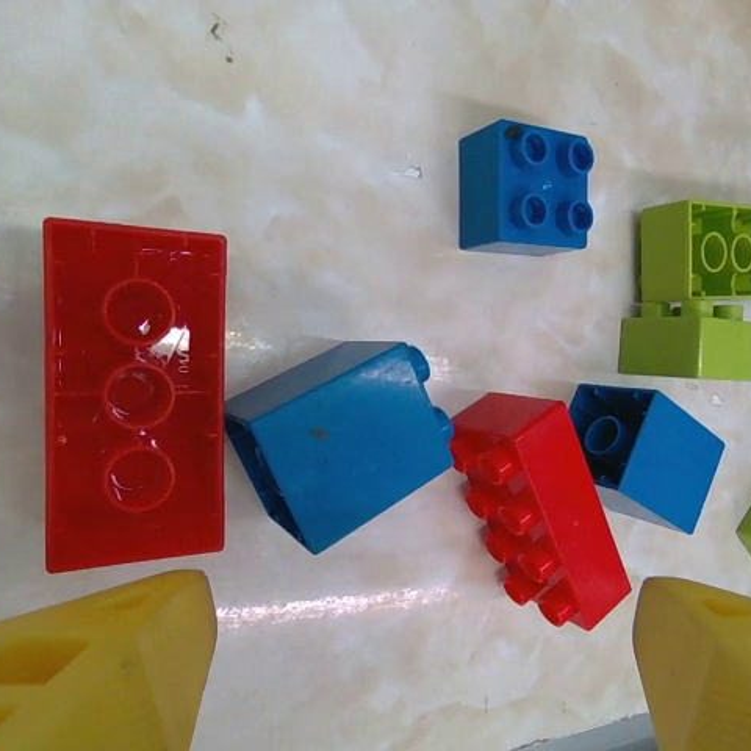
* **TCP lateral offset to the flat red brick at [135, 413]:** 5.5 cm left.
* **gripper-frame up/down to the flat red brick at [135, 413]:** 1.5 cm up.
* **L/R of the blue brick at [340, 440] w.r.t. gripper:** Left.
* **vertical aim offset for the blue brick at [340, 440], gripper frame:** 0.5 cm up.
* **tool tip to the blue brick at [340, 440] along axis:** 4.0 cm.
